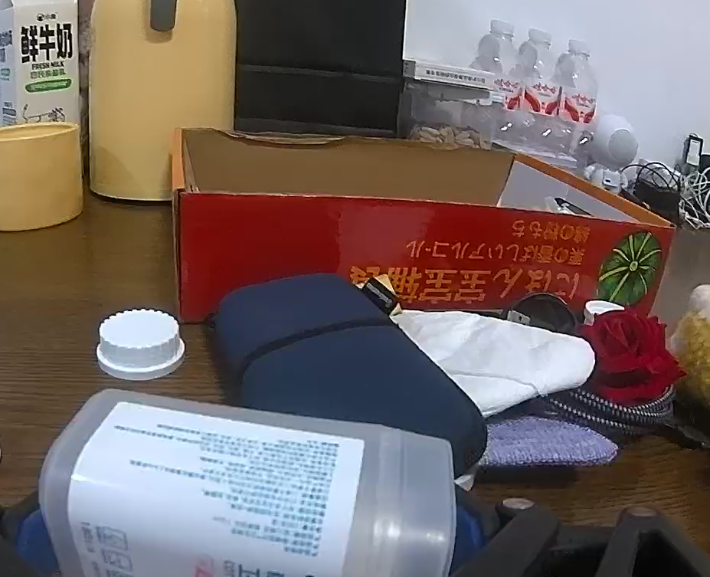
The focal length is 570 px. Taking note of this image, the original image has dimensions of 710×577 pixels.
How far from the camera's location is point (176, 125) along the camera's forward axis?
1.534 feet

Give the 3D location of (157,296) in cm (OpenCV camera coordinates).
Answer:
(-11.3, 0.4, 31.6)

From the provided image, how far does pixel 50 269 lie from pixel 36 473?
20.4 cm

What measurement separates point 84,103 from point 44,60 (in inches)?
2.74

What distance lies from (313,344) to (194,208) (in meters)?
0.099

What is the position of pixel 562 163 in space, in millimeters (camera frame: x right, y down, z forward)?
(268, -159, 686)

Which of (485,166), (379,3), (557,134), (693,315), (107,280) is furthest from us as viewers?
(557,134)

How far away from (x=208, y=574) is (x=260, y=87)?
591 mm

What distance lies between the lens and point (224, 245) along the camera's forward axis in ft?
0.897

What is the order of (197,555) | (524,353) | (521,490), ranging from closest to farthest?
(197,555) → (521,490) → (524,353)

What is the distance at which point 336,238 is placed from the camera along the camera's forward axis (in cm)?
28.8

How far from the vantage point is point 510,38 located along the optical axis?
0.717 metres

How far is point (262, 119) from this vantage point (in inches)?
24.45

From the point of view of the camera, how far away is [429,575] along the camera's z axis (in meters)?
0.093

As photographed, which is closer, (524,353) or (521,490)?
(521,490)

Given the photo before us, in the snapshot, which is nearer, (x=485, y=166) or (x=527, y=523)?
(x=527, y=523)

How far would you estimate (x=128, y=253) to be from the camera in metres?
0.376

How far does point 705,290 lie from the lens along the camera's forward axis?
264 mm

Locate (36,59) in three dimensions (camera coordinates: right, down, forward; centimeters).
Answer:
(-31.1, -24.2, 48.4)

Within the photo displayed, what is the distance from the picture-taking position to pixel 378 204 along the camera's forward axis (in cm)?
28.6

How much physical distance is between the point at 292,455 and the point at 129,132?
0.436m

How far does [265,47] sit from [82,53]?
20.2 cm
